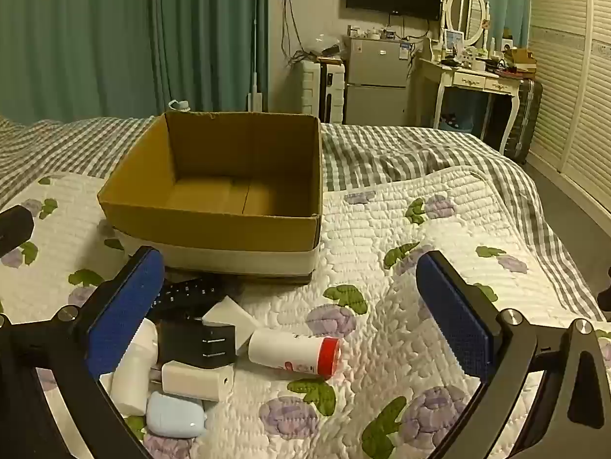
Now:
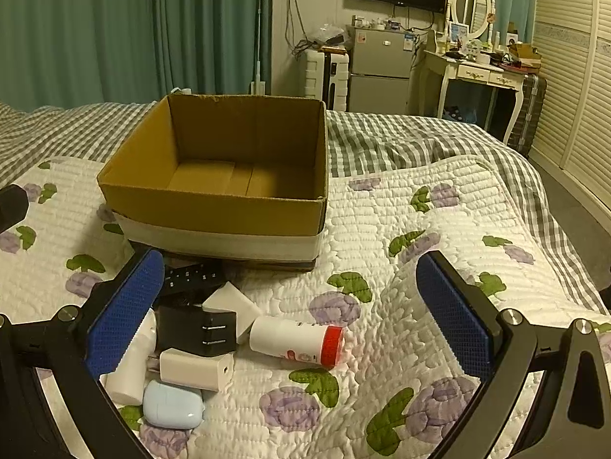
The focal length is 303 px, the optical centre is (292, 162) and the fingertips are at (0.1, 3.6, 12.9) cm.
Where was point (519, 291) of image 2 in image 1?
[511, 300]
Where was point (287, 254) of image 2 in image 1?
[283, 268]
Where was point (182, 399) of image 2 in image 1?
[184, 409]
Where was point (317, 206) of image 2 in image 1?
[311, 223]
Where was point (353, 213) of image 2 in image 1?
[349, 226]
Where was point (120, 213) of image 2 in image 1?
[120, 230]
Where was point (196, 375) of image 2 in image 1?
[197, 386]
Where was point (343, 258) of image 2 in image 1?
[339, 271]
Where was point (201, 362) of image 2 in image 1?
[202, 373]
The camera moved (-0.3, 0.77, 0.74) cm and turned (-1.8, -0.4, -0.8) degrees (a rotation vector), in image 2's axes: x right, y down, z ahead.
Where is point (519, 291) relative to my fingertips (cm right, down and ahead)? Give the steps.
Same point in image 1: (511, 300)
Lens distortion: too large to triangulate
Estimated depth ≈ 17.7 cm
Right of the camera ≈ 18.4 cm
Down from the camera ≈ 10.4 cm
Offset = (right, down, depth) − fingertips = (18.4, 10.4, 17.7) − (0.1, 3.6, 12.9) = (18.3, 6.8, 4.8) cm
Would the fingertips close on that exact spot? no
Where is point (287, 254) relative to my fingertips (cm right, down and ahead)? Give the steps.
Same point in image 1: (283, 268)
Lens distortion: small
Without the rotation = (283, 268) rotated by (1.8, 0.4, 0.8) degrees = (284, 257)
Parallax in x = 284 − 287 = -3 px, too small to triangulate
Estimated depth ≈ 28.4 cm
Right of the camera ≈ -0.5 cm
Down from the camera ≈ 8.9 cm
Offset = (right, down, depth) − fingertips = (-0.5, 8.9, 28.4) − (0.1, 3.6, 12.9) = (-0.6, 5.3, 15.5) cm
Would the fingertips close on that exact spot? no
